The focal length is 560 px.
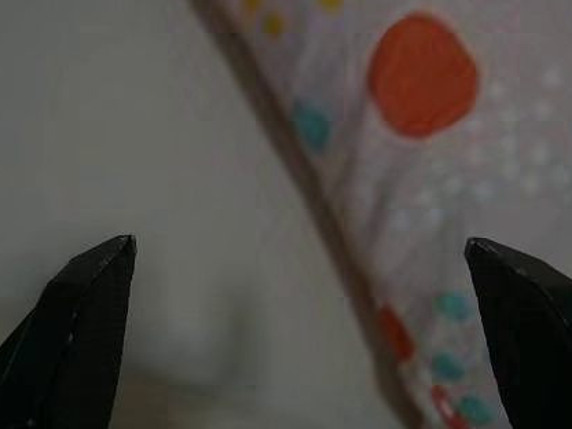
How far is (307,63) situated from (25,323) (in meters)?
0.243

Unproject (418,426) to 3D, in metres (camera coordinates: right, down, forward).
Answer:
(0.070, 0.113, 0.311)

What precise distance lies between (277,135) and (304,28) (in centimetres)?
8.4

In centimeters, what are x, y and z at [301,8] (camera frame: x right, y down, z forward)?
(0.8, -11.0, 29.6)

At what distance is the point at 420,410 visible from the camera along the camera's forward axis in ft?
0.934

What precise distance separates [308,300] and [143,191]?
11.7 centimetres

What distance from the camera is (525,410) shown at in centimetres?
9.2

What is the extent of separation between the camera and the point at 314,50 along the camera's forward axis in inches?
11.57

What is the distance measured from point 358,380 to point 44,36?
298 millimetres

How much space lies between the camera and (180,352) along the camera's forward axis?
1.010ft

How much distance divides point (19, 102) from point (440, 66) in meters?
0.255

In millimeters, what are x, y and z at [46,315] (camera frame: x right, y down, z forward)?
(-35, 15, 80)

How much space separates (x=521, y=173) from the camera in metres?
0.275

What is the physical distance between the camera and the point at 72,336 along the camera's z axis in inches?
3.03

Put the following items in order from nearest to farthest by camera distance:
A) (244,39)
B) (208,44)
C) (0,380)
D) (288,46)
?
(0,380) < (288,46) < (244,39) < (208,44)

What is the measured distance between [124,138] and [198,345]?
0.447 feet

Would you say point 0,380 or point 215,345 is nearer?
point 0,380

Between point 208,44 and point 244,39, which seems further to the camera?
point 208,44

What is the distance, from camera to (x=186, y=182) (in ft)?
1.123

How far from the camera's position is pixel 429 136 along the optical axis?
27.7 cm

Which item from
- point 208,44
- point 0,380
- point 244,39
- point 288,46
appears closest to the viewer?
point 0,380

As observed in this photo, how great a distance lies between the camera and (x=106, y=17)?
1.247 feet

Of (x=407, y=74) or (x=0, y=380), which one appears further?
(x=407, y=74)
